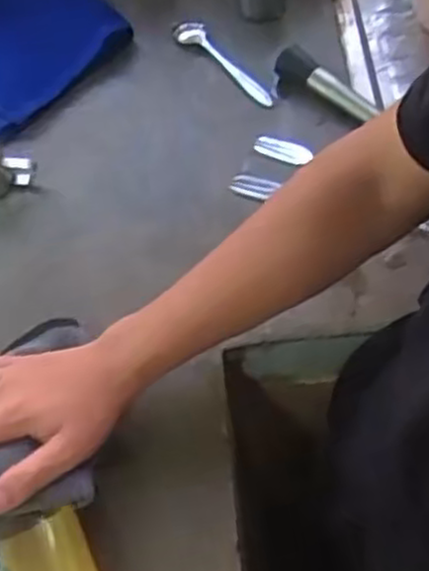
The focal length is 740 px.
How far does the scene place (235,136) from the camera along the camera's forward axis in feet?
2.214

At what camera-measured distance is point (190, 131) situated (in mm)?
686

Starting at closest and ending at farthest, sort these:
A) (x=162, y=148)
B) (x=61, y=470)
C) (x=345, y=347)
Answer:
(x=61, y=470) → (x=345, y=347) → (x=162, y=148)

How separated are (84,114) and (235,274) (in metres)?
0.294

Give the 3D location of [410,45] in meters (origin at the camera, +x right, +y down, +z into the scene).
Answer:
(0.193, -0.236, 0.708)

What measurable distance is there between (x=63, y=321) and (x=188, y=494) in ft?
0.530

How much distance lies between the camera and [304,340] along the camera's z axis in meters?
0.589

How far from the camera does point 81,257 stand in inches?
24.80

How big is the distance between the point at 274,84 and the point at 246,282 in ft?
0.869

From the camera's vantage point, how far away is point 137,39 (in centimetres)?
72.4

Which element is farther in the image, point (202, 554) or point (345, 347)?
point (345, 347)

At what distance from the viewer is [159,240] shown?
636 millimetres

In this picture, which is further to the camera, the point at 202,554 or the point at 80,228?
the point at 80,228

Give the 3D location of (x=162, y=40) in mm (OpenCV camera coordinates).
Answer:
(-53, -248, 724)

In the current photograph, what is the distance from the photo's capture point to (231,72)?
0.699m

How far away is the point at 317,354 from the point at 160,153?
232 mm

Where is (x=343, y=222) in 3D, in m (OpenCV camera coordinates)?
(0.084, -0.042, 0.481)

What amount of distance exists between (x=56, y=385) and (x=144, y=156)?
26.1 centimetres

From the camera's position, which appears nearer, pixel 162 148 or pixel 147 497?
pixel 147 497

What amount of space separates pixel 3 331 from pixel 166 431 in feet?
0.513

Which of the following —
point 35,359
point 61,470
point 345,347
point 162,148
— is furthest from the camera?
point 162,148

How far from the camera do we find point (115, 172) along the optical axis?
26.53 inches

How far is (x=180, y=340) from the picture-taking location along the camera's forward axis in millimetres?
504
